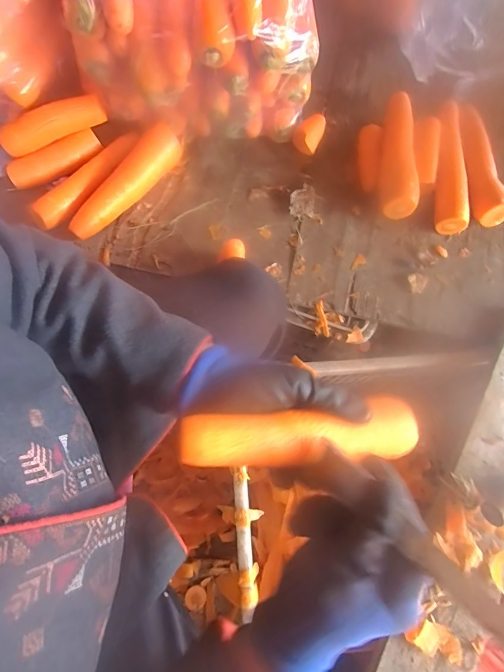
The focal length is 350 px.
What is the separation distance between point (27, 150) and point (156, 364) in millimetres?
492

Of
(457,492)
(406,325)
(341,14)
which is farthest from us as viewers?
(341,14)

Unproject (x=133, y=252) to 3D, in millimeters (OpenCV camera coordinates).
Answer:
(-186, -132, 551)

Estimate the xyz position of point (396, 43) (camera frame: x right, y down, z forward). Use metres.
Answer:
(0.241, -0.487, 0.581)

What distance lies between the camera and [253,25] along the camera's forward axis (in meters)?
0.430

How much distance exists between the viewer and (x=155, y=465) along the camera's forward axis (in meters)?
0.686

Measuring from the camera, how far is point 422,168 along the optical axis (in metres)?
0.555

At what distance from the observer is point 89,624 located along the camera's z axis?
20.2cm

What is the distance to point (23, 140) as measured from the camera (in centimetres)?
53.3

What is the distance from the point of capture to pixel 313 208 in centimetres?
57.1

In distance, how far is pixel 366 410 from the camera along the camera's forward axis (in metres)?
0.285

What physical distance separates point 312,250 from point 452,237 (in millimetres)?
228

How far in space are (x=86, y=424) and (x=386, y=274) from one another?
469 millimetres

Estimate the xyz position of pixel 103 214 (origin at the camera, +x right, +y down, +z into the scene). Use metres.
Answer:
(-0.230, -0.188, 0.541)

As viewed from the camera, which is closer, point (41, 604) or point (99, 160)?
point (41, 604)

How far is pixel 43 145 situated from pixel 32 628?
61.5cm

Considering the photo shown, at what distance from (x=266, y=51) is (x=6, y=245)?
0.413m

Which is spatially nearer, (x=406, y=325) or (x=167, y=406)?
(x=167, y=406)

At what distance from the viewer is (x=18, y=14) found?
0.452 meters

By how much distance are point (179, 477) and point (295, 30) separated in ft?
2.455

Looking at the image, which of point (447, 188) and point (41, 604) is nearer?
point (41, 604)

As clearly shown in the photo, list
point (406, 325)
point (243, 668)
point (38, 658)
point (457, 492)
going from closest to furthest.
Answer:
point (38, 658)
point (243, 668)
point (457, 492)
point (406, 325)

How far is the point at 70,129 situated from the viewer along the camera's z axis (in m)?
0.540
